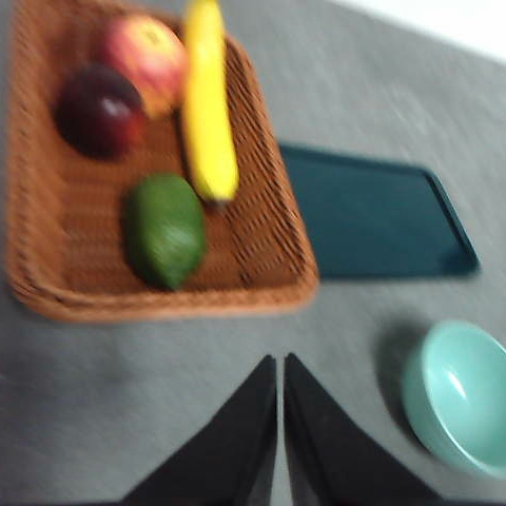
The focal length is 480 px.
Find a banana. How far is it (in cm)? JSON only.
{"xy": [207, 100], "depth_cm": 40.2}
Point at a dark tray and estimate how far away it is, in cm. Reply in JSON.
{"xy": [374, 213], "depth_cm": 52.3}
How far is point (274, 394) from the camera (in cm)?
10.2
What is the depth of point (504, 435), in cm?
40.3
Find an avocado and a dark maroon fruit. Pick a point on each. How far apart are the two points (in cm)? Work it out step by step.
Avocado: at (164, 231), depth ≈ 31.0 cm
Dark maroon fruit: at (99, 109), depth ≈ 33.3 cm
Offset in the image plane ≈ 9.9 cm
Depth offset = 33.3 − 31.0 = 2.3 cm
Straight-line distance = √(offset in the image plane² + depth offset²) = √(9.9² + 2.3²) = 10.2 cm
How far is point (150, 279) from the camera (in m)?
0.326
